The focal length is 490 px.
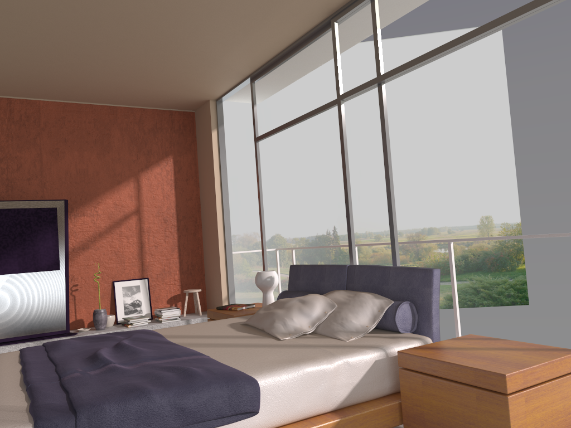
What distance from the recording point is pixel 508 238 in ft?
12.6

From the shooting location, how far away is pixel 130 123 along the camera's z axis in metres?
6.70

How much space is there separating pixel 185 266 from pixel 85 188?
169 centimetres

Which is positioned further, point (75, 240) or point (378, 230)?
point (378, 230)

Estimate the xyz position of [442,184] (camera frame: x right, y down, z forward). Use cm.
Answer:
(716, -133, 2254)

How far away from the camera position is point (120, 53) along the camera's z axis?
4.93 meters

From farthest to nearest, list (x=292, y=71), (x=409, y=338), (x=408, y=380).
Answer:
(x=292, y=71), (x=409, y=338), (x=408, y=380)

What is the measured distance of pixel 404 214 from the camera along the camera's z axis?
2274 centimetres

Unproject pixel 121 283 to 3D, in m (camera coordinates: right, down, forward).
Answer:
(-2.14, 0.90, 6.44)

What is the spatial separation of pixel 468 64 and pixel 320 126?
7256 millimetres

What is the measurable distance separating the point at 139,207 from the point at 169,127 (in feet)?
3.99

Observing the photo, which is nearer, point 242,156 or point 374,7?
point 374,7

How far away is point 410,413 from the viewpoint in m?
2.46

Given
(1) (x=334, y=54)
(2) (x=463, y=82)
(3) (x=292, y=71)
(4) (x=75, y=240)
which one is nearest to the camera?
(1) (x=334, y=54)

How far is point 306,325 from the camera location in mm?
3138

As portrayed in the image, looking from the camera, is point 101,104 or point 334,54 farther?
point 101,104

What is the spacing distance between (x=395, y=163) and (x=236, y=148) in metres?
7.66

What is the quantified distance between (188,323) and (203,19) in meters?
3.68

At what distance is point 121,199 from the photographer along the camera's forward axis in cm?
655

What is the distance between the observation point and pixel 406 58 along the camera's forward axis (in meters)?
23.1

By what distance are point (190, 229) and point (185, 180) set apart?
69 cm

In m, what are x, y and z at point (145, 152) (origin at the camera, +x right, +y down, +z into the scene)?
(-1.92, -0.84, 6.77)

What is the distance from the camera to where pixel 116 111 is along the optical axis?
6618mm
